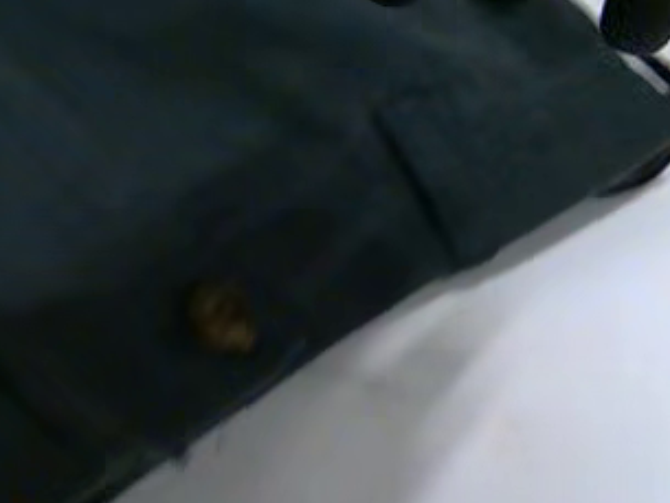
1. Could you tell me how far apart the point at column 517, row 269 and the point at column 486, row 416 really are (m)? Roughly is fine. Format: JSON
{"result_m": 0.07}
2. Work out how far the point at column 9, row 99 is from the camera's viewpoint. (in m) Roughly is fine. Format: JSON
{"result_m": 0.24}
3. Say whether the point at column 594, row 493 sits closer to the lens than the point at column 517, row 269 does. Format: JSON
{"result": true}
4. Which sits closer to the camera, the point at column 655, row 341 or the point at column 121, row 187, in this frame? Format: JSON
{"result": "point at column 121, row 187"}
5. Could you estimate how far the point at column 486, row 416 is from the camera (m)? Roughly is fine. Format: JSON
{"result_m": 0.23}
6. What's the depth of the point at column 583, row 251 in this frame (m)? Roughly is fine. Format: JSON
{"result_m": 0.31}
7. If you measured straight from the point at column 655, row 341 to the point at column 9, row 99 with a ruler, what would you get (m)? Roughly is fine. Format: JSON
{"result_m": 0.21}
